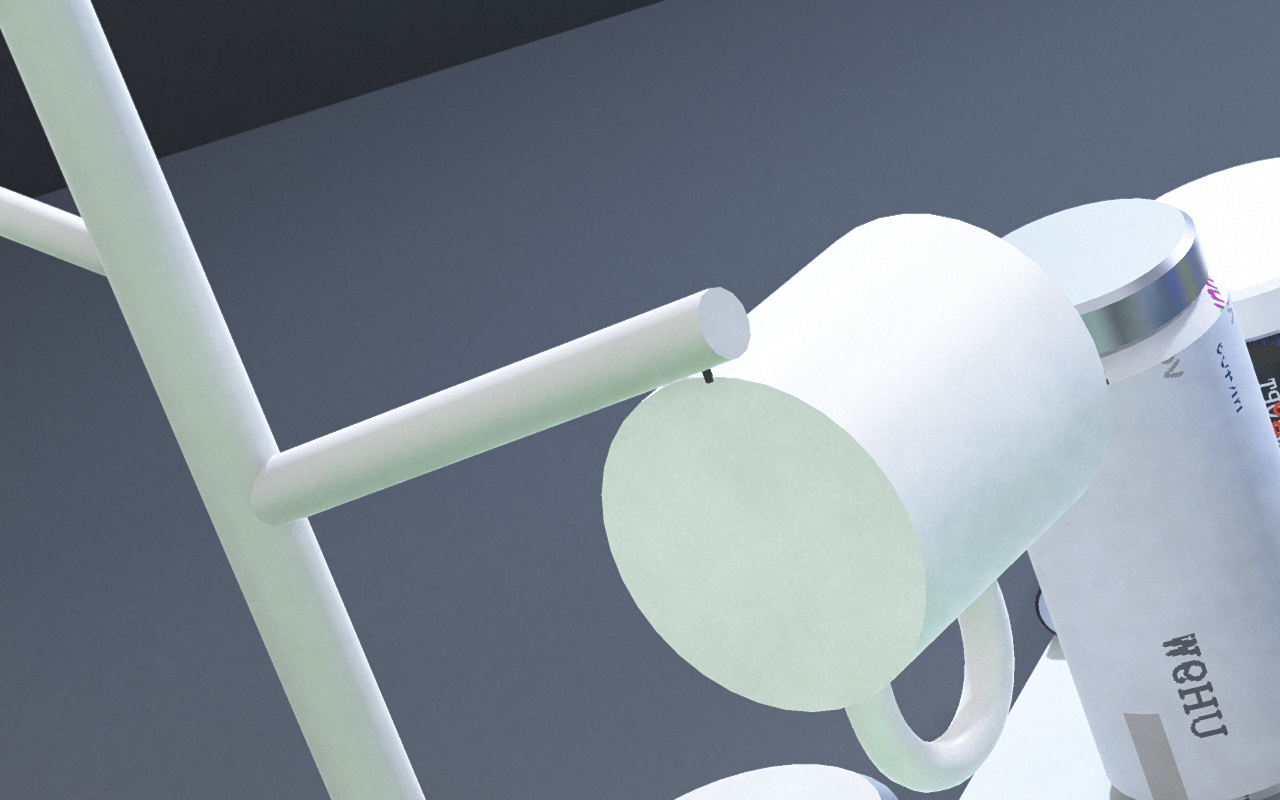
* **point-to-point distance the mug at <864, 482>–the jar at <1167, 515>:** 27.3 centimeters
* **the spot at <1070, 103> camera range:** 163.8 centimeters
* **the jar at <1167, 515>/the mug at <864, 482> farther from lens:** the jar
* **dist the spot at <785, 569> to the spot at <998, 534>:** 4.2 centimeters
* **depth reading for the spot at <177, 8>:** 188.3 centimeters
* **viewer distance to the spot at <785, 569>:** 91.2 centimeters
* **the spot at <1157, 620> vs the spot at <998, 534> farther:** the spot at <1157, 620>
